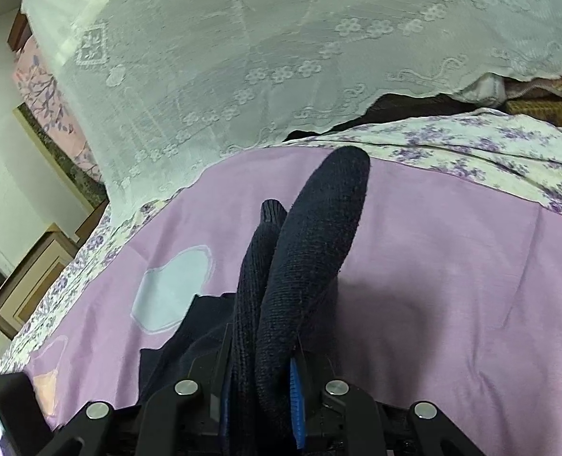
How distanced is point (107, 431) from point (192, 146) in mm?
790

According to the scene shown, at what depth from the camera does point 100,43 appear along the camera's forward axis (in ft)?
1.91

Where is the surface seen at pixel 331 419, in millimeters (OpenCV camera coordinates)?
(14, 51, 66)

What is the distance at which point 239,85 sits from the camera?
0.62 m

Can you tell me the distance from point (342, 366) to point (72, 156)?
5.178 feet

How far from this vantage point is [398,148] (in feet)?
1.44

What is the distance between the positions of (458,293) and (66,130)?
1650mm

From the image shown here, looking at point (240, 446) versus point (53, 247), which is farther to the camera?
point (53, 247)

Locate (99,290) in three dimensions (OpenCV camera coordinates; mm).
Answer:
(-396, 129, 538)

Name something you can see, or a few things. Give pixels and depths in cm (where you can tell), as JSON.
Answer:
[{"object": "lace curtain", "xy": [260, 55]}, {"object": "bedsheet", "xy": [473, 291], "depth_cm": 22.1}]

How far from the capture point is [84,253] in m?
0.80

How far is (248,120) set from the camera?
678mm

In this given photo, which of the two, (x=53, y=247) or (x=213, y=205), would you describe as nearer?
(x=213, y=205)

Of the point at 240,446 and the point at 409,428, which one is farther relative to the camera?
the point at 240,446

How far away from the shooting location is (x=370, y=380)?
0.20m

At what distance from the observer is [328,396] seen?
71 millimetres

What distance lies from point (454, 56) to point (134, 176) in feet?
2.98

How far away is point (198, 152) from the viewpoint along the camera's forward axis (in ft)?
2.51
